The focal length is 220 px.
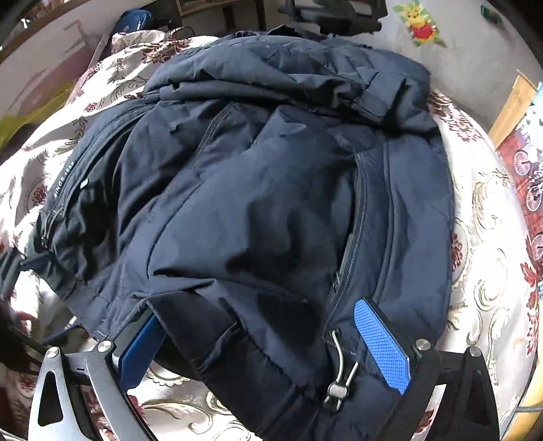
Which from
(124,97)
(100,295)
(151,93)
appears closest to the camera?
(100,295)

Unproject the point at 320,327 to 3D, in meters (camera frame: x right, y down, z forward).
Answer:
(0.038, 0.081, 0.148)

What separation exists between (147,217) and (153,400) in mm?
193

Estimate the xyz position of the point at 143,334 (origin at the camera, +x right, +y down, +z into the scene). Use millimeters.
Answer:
(-55, 48, 72)

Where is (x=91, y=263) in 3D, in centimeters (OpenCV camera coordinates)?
(-21.6, 4.8, 19.2)

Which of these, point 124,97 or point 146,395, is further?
point 124,97

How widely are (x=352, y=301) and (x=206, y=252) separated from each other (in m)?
0.117

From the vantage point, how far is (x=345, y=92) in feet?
0.656

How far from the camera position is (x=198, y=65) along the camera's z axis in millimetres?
217

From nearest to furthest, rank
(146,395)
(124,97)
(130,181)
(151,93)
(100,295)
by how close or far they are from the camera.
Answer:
(146,395) < (100,295) < (130,181) < (151,93) < (124,97)

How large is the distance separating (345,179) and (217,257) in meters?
0.141

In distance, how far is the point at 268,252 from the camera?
15.7 cm

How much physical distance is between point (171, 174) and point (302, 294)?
7.19 inches

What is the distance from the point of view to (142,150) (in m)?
0.217

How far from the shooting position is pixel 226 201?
167 millimetres

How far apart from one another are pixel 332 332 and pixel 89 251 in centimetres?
27.9

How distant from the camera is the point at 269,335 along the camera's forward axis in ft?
0.390

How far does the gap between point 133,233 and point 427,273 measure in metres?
0.299

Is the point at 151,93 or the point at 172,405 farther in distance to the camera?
the point at 151,93

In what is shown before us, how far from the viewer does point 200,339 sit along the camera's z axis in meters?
0.099

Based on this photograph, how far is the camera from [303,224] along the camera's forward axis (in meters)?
0.176

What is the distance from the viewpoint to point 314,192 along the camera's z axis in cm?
18.9

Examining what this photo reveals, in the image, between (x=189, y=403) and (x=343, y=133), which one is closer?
(x=189, y=403)
